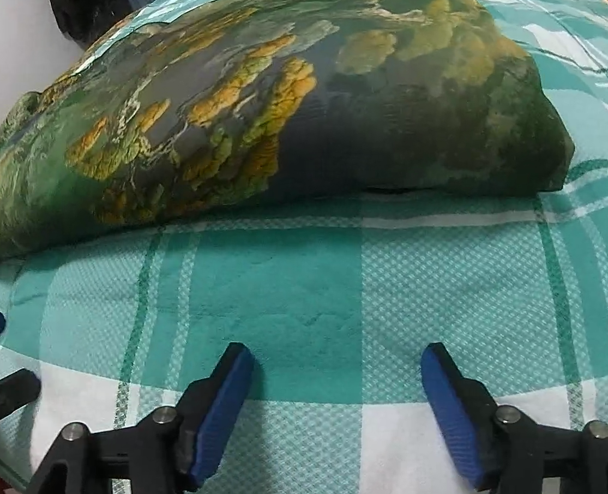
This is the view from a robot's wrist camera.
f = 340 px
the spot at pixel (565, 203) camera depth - 0.115 m
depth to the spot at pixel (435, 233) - 0.123 m
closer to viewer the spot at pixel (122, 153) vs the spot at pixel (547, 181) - The spot at pixel (547, 181)
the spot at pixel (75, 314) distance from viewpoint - 0.144 m
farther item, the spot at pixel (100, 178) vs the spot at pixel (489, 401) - The spot at pixel (100, 178)
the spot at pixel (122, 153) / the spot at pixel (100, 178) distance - 0.019 m
